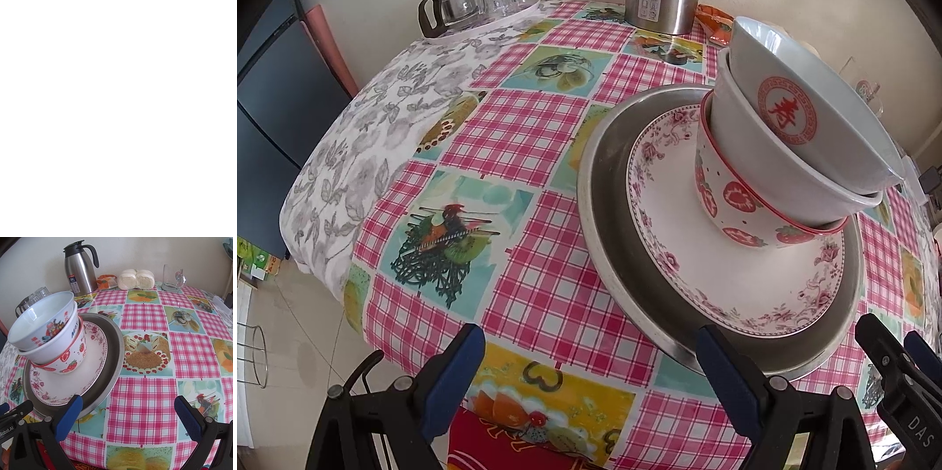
### closer one? the surface at (131, 377) / the surface at (173, 282)
Options: the surface at (173, 282) | the surface at (131, 377)
the surface at (131, 377)

### Which one is farther, camera-wise: the orange snack packet at (106, 282) or the surface at (122, 371)?
Options: the orange snack packet at (106, 282) | the surface at (122, 371)
the orange snack packet at (106, 282)

### what depth is the surface at (174, 277) at
Options: 204 mm | 335 mm
335 mm

### Do you think the surface at (220, 391) or the surface at (101, 298) is closer to the camera?
Options: the surface at (101, 298) | the surface at (220, 391)
the surface at (220, 391)

### So how far away from us is the surface at (138, 418) in this picture?
Options: 42 mm | 82 mm | 22 mm | 160 mm
160 mm

